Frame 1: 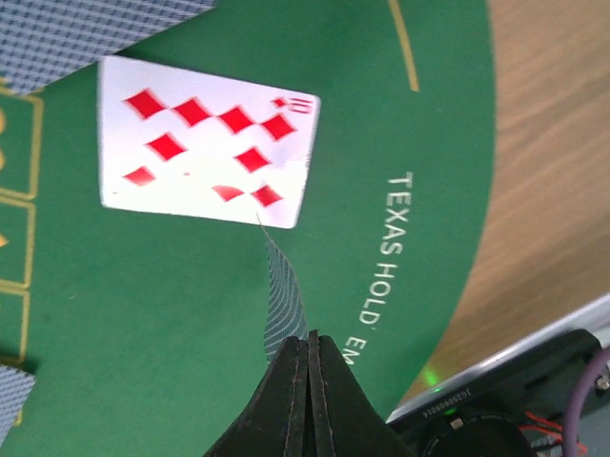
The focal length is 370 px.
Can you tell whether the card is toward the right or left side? left
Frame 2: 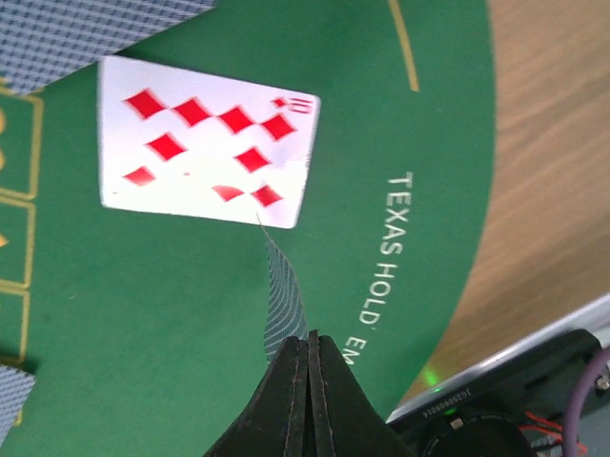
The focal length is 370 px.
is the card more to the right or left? left
